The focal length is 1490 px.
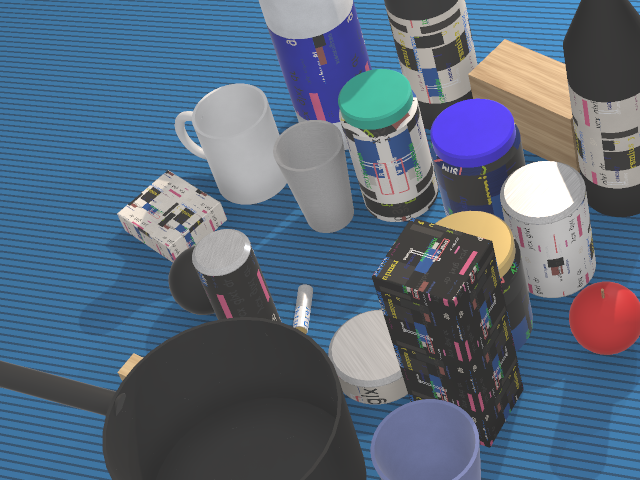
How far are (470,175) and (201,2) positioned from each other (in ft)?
1.847

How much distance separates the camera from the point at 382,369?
4.252 ft

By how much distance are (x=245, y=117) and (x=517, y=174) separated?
1.111ft

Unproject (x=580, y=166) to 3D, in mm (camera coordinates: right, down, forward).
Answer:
(242, -68, 1385)

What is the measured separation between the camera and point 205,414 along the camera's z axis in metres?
1.341

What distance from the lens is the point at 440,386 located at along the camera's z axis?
1224mm

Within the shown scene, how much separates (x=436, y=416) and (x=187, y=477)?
0.251 metres

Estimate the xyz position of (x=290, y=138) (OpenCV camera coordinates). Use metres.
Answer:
(-0.028, -0.098, 1.432)

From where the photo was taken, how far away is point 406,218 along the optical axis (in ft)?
4.729

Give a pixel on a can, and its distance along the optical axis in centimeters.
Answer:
(233, 276), 128.6 centimeters

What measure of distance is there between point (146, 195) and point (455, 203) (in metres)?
0.342

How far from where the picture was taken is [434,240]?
1.159 m

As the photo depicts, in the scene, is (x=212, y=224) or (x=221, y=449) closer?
(x=221, y=449)

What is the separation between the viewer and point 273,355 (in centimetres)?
129.2

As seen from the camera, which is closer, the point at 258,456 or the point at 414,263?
the point at 414,263

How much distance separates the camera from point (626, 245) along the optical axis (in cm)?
137.0

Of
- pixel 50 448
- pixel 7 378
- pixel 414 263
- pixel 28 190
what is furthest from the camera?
pixel 28 190

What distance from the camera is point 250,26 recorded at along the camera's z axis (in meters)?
1.703
